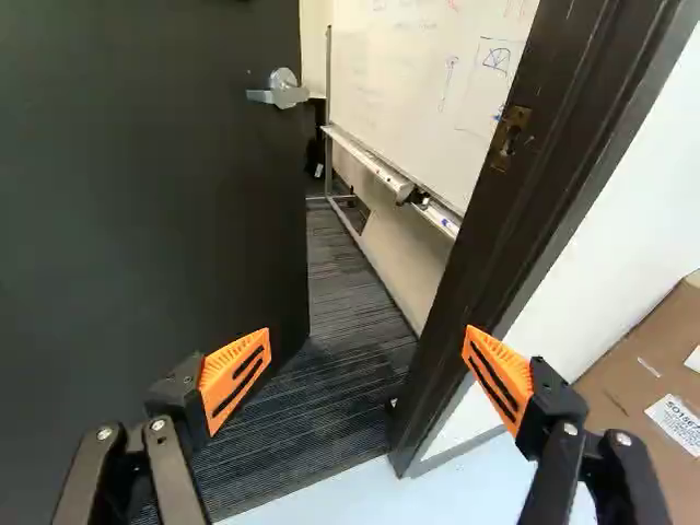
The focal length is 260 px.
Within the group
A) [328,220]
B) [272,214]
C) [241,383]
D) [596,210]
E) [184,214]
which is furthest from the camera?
[328,220]

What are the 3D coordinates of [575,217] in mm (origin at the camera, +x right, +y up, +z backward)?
(236, 62, -279)

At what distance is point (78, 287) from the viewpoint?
40.9 centimetres

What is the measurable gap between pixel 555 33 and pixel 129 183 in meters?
0.600

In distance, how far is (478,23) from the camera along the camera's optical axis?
653 mm

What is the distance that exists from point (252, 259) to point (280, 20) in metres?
0.553

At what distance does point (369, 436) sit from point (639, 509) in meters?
1.002

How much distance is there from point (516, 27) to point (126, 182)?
33.65 inches

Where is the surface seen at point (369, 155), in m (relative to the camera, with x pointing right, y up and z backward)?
(0.049, 0.597, -1.313)

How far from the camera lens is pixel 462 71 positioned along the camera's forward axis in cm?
73.2

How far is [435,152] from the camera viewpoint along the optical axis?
0.900 meters

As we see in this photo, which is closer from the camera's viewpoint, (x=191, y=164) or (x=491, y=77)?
(x=191, y=164)

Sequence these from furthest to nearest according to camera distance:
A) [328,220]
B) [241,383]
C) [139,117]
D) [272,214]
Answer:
[328,220]
[272,214]
[139,117]
[241,383]

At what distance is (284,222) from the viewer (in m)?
0.796

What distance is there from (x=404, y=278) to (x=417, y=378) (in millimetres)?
893

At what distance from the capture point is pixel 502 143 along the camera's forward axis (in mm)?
312

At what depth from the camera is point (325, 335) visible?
125.9 cm

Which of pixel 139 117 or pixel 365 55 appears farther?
pixel 365 55

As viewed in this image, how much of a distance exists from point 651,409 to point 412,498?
29.36 inches

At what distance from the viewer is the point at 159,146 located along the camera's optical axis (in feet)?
1.435

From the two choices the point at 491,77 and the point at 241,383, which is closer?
the point at 241,383

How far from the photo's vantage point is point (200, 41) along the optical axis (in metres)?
0.428

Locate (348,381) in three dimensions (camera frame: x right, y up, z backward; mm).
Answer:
(-46, -450, -1089)
